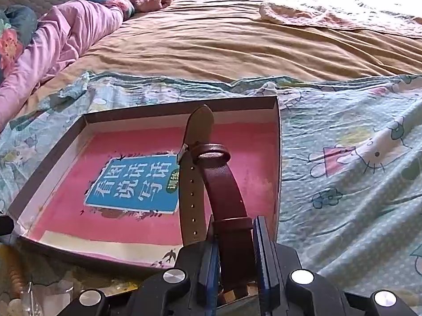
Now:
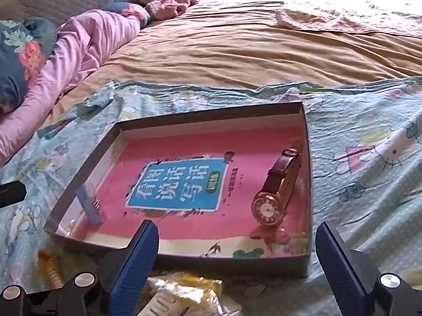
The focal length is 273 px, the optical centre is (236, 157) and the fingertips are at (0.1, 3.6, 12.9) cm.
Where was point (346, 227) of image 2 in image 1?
[319, 238]
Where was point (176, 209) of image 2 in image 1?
[134, 209]
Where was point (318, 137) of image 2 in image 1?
[293, 136]
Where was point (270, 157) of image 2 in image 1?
[238, 155]
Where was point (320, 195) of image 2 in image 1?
[291, 200]
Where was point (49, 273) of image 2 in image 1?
[11, 273]
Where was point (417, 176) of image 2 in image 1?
[401, 183]
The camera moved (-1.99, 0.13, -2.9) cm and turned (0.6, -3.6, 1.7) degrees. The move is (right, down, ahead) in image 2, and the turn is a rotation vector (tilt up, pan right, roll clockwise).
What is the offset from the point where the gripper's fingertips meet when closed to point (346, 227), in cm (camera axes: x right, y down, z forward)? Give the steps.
Match in image 1: (319, 238)
Lens distortion: too large to triangulate
Depth by eye ≈ 23.8 cm
Right of the camera ≈ 10.4 cm
Down from the camera ≈ 6.7 cm
From the fingertips = (right, down, depth) - fingertips = (10.4, 6.7, 23.8) - (0.1, 3.6, 12.9) = (10.3, 3.1, 10.9) cm
Is that point where the fingertips would close? no
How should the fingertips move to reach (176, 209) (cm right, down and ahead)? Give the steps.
Match in image 1: (134, 209)
Lens distortion: too large to triangulate
Depth by eye ≈ 30.2 cm
Right of the camera ≈ -6.9 cm
Down from the camera ≈ 5.9 cm
From the fingertips = (right, down, depth) - fingertips = (-6.9, 5.9, 30.2) - (0.1, 3.6, 12.9) = (-7.0, 2.3, 17.3) cm
Is that point where the fingertips would close? no
